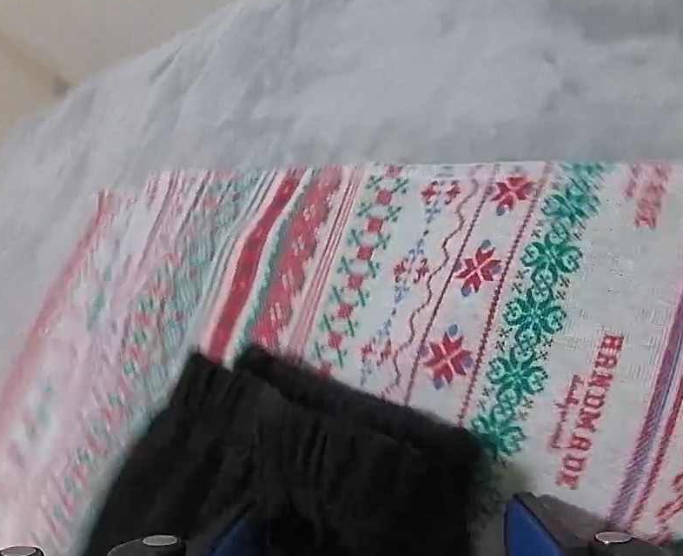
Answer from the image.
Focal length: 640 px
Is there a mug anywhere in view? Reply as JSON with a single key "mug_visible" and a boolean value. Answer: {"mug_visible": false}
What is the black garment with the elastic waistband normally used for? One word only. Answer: Wearing
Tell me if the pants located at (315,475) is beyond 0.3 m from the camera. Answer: no
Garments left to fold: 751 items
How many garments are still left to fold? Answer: 751 items
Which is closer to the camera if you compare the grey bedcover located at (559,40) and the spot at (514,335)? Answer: the spot at (514,335)
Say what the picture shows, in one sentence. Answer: A black garment with a gathered waistband lies on a white cloth with red, green and blue folk-style patterns, spread over a pale grey fuzzy cover.
